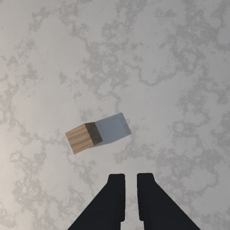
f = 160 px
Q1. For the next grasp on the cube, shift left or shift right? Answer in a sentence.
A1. To reach the cube, the hand has to go left.

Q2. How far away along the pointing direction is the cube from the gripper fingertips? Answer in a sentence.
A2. The forward distance from the fingertips along the tool axis to the cube is 11.8 centimeters.

